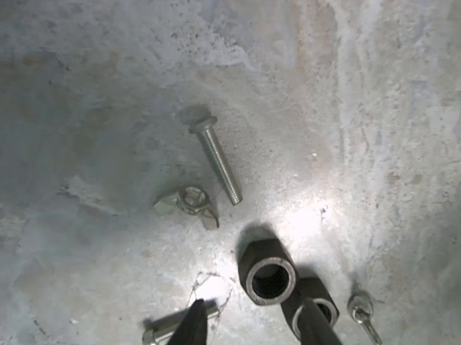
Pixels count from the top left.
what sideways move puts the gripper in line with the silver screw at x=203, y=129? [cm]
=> left: 2.1
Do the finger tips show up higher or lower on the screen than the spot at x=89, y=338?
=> higher
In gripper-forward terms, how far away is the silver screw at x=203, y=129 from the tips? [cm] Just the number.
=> 4.1
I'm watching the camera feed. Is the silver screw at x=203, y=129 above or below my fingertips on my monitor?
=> above
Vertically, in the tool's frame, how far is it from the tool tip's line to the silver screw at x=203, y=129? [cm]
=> up: 4.5
